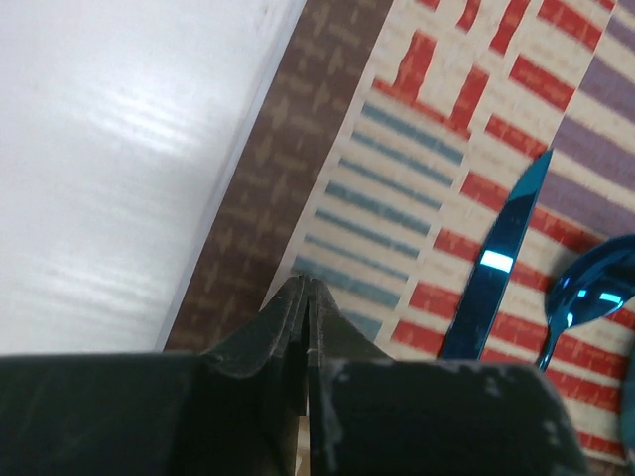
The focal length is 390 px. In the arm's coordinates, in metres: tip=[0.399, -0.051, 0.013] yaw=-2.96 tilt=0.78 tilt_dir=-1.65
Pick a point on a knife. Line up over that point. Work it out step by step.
Knife: pixel (474, 316)
Where the gripper would land: (308, 282)
Error right in the image ~ 0.074 m
Error up in the image ~ -0.020 m
Image right, in the arm's axes = (cos(yaw), sin(yaw)) = (cos(-2.96), sin(-2.96)) = (-0.984, -0.181)
Image up, in the arm's axes = (-sin(yaw), cos(yaw)) = (0.181, -0.984)
Move = error right * image right + error up * image up = 0.074 * (-0.984, -0.181) + (-0.020) * (0.181, -0.984) = (-0.076, 0.006) m
Goal = tip + move = (0.399, -0.051) + (-0.076, 0.006) = (0.323, -0.045) m
Length of the move = sqrt((-0.076)**2 + 0.006**2) = 0.076 m
Lined up already (within 0.02 m)? 0.076 >= 0.02, so no
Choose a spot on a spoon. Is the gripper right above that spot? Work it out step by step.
Spoon: pixel (596, 285)
Where the gripper would land: (308, 282)
Error right in the image ~ 0.123 m
Error up in the image ~ -0.004 m
Image right, in the arm's axes = (cos(yaw), sin(yaw)) = (cos(-2.96), sin(-2.96)) = (-0.984, -0.181)
Image up, in the arm's axes = (-sin(yaw), cos(yaw)) = (0.181, -0.984)
Move = error right * image right + error up * image up = 0.123 * (-0.984, -0.181) + (-0.004) * (0.181, -0.984) = (-0.122, -0.018) m
Goal = tip + move = (0.399, -0.051) + (-0.122, -0.018) = (0.277, -0.069) m
Length of the move = sqrt((-0.122)**2 + (-0.018)**2) = 0.123 m
Lined up (within 0.02 m)? 0.123 >= 0.02, so no
